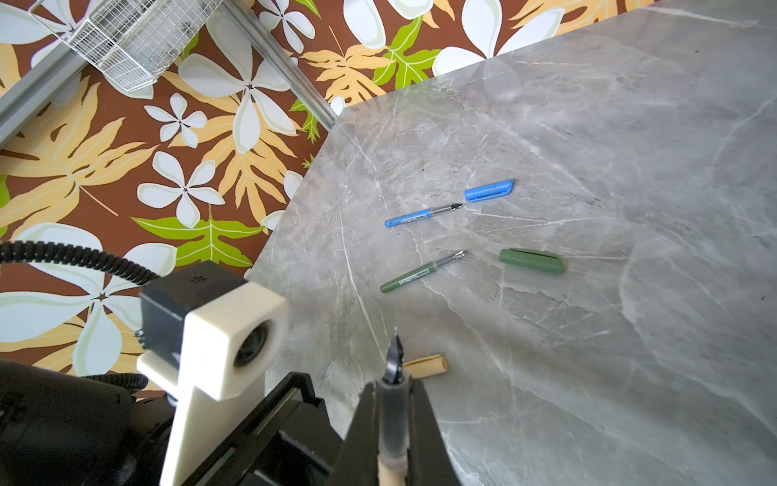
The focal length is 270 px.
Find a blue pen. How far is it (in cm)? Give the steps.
Location: (433, 211)
Edge pixels: (384, 223), (463, 204)
Size in pixels = √((463 − 384)² + (223 − 204)²) = 81 px
Actual size ≈ 12.0 cm
Distance = focal length × actual size ÷ size in pixels = 270 × 12.0 ÷ 81 = 40.0 cm
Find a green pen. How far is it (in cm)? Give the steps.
Location: (438, 264)
Edge pixels: (380, 289), (467, 251)
Size in pixels = √((467 − 380)² + (289 − 251)²) = 95 px
Actual size ≈ 12.1 cm
Distance = focal length × actual size ÷ size in pixels = 270 × 12.1 ÷ 95 = 34.4 cm
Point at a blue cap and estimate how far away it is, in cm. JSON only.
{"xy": [497, 189], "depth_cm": 32.8}
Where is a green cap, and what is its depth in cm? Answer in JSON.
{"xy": [530, 258], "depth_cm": 26.8}
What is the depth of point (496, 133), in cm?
38.5
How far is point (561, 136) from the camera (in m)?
0.321
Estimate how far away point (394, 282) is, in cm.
35.5
